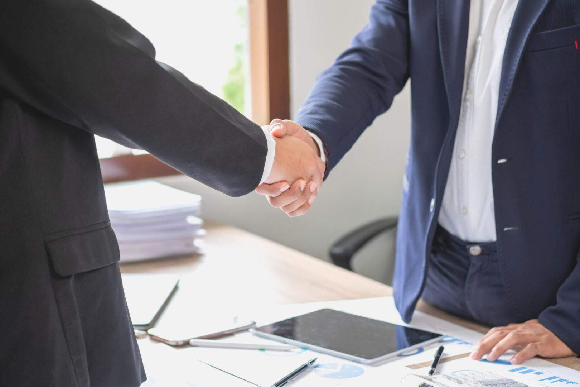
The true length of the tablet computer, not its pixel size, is 270 millimeters.
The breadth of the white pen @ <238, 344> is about 8 millimeters.
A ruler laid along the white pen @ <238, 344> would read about 151 millimeters.
